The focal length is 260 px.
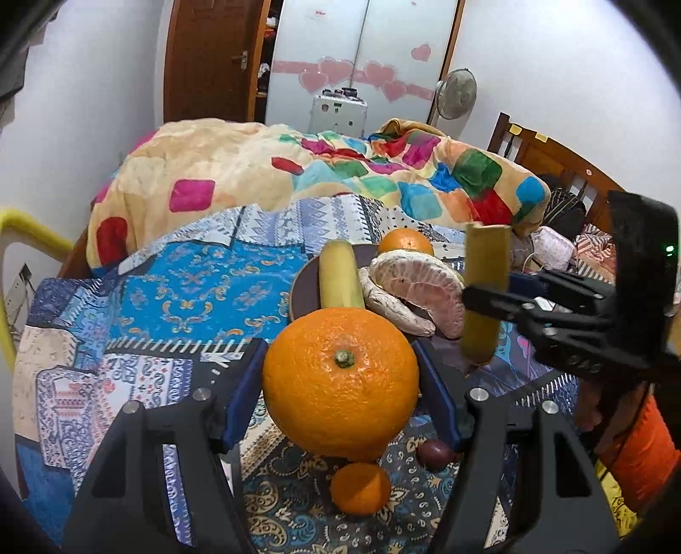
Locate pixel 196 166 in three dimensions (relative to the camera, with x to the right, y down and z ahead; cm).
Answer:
(-32.1, -23.9, 47.7)

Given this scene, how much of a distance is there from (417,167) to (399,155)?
0.469ft

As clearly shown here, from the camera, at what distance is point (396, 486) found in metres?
0.13

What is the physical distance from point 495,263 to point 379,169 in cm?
60.9

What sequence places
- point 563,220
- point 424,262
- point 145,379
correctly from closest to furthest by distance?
point 145,379 < point 424,262 < point 563,220

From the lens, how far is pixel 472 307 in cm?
15.9

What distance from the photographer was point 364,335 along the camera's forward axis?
9.4 centimetres

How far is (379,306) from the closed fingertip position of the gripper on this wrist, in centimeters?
10.4

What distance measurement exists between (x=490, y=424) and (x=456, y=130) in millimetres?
2223

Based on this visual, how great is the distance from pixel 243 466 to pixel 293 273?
19.4cm

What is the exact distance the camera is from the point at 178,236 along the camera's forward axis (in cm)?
35.8

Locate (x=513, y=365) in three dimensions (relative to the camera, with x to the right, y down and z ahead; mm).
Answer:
(183, 97, 223)

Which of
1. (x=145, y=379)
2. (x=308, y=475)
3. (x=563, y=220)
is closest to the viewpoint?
(x=308, y=475)

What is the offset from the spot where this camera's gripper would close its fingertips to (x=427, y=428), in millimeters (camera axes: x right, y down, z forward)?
(66, 84, 39)

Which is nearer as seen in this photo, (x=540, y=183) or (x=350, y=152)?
(x=540, y=183)

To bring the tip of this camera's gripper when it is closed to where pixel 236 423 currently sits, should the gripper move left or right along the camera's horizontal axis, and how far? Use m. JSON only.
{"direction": "left", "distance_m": 0.033}

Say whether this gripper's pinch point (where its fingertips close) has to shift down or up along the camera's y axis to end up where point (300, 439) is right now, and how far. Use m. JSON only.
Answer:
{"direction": "down", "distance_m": 0.025}

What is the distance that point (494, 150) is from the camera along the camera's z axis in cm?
139.2

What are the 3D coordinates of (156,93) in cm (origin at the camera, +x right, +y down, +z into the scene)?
(-175.1, -171.2, 154.9)

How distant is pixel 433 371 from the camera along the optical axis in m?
0.09

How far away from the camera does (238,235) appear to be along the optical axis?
15.96 inches

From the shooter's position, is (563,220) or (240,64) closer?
(563,220)

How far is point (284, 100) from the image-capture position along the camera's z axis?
160.1 centimetres

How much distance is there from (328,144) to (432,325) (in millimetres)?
893

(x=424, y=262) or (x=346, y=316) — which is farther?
(x=424, y=262)

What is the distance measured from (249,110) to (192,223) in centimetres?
165.0

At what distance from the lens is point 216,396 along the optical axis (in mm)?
70
